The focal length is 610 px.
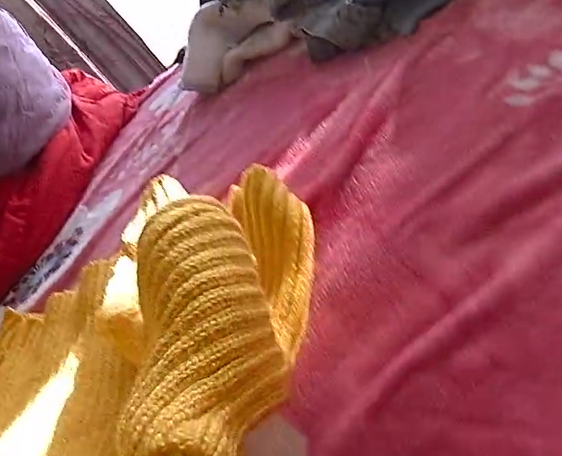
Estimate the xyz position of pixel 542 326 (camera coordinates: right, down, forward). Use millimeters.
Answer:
(95, 31, 203)

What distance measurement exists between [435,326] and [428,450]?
5.4 centimetres

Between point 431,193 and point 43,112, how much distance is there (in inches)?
25.58

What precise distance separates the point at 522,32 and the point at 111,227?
394 mm

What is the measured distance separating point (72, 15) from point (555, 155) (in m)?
2.182

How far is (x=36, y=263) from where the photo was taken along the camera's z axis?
0.683 metres

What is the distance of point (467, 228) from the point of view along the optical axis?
0.266 m

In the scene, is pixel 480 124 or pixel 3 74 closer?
pixel 480 124

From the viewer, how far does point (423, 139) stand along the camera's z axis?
34.0 cm

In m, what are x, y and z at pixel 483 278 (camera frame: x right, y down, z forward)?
(0.083, 0.018, 0.238)

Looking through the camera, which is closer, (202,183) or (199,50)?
(202,183)

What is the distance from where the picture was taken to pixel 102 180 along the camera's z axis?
77.3 centimetres

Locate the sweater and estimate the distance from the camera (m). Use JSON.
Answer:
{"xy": [203, 319], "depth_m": 0.132}

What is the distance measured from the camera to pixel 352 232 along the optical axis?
0.315 meters

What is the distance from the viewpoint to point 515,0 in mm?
416

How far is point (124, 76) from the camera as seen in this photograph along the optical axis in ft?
7.333

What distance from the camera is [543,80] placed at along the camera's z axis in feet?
1.032

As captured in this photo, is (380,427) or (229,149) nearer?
(380,427)
